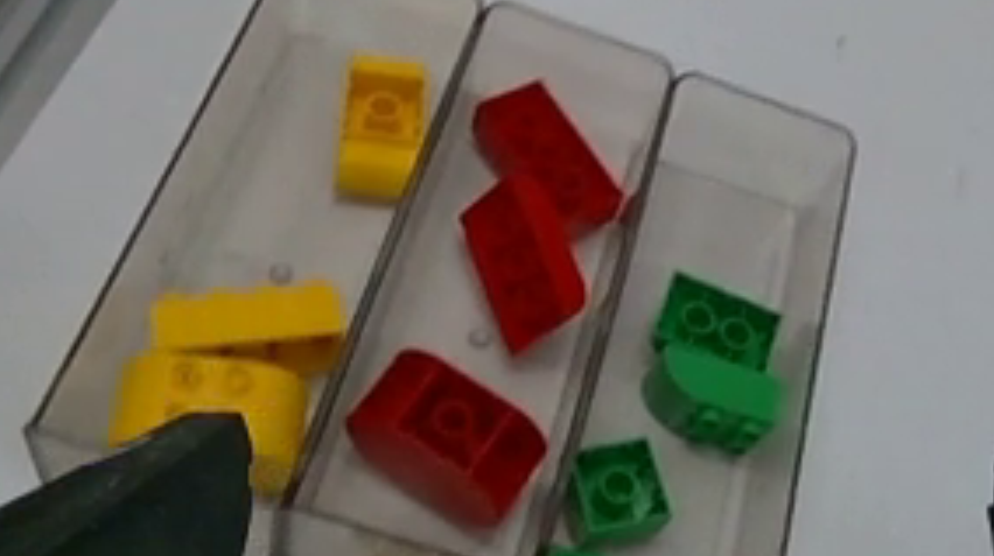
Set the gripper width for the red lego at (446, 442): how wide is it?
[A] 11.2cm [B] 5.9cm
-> [B]
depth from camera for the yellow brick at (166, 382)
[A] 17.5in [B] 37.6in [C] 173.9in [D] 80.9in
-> [A]
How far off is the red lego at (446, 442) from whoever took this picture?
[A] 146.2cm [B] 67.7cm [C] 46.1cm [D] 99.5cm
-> [C]
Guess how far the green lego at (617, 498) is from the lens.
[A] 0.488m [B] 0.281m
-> [A]
